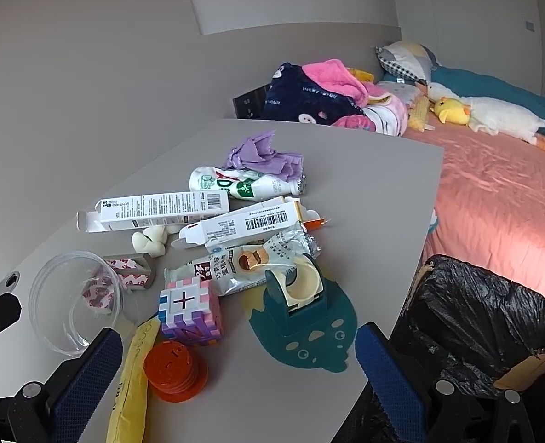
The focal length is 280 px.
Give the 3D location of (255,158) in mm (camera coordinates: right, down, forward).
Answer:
(-17, -68, 299)

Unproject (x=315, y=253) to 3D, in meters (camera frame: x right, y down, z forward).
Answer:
(0.038, 0.027, 0.245)

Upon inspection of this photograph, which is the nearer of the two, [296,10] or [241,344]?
[241,344]

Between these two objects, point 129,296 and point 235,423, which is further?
point 129,296

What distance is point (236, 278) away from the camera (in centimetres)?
23.6

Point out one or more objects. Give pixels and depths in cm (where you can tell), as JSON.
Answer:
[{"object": "littered worktop", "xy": [247, 422], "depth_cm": 15.1}, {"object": "yellow sachet", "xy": [128, 414], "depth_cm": 13.7}, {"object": "bin", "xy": [514, 308]}]

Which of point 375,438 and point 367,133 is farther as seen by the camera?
point 367,133

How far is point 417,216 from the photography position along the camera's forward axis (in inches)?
11.29

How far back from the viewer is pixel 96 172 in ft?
1.43

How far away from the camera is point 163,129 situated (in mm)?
534

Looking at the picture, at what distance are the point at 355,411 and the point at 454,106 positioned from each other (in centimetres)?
153.9

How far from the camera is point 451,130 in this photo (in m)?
1.12

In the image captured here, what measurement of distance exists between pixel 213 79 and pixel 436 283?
61.1 cm

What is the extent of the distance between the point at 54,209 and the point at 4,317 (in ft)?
1.20

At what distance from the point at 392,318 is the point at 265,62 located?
0.76 meters

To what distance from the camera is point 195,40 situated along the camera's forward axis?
0.52 m

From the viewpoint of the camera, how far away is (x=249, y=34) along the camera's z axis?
0.65 meters

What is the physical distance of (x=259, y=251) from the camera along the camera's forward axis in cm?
25.0
